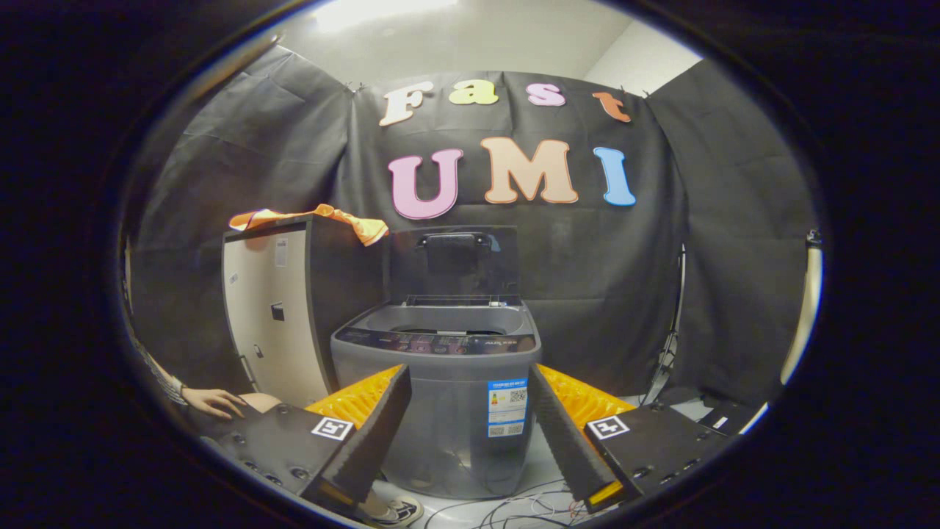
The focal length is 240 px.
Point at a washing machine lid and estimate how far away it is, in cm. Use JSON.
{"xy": [452, 261], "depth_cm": 61.9}
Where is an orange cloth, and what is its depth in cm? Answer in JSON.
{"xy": [370, 228], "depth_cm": 50.7}
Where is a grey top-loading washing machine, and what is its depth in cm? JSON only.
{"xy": [452, 328], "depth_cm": 59.6}
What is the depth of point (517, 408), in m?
0.35
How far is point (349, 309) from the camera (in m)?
0.47
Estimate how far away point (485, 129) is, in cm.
77.2
